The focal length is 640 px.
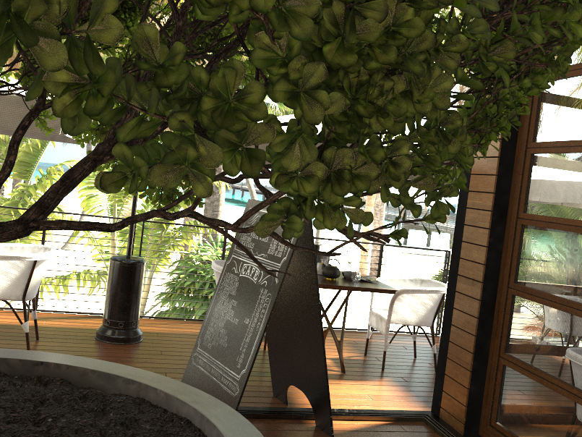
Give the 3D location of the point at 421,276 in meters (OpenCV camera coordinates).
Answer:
(6.27, 2.77, 30.86)

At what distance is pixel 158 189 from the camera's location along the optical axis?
2.21m

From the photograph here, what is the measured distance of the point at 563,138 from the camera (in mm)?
3748

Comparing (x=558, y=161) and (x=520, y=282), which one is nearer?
(x=558, y=161)

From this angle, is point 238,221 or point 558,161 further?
point 558,161

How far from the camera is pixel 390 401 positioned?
15.8ft

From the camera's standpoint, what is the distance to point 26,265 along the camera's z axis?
482 cm

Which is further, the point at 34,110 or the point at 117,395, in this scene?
the point at 117,395

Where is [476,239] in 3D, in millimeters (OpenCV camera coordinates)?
(1244, 142, 4278)

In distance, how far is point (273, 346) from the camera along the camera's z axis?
4493 mm

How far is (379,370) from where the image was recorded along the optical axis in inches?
223

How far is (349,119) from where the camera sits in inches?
23.1

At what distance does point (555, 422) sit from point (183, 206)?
832 cm

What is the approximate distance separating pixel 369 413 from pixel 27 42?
14.4 feet

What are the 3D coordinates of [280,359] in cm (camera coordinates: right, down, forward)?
(-7, 97, 444)

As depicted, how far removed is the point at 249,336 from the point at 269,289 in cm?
30

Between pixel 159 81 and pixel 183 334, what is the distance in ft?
19.2

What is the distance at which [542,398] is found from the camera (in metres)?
3.71

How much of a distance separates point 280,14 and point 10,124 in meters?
3.96

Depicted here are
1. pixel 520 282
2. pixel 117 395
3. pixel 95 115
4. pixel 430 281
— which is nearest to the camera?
pixel 95 115

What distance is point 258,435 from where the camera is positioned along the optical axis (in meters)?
1.73

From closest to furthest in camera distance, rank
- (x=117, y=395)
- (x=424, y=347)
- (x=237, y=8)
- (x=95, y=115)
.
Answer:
1. (x=95, y=115)
2. (x=237, y=8)
3. (x=117, y=395)
4. (x=424, y=347)

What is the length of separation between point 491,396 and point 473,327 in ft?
1.48
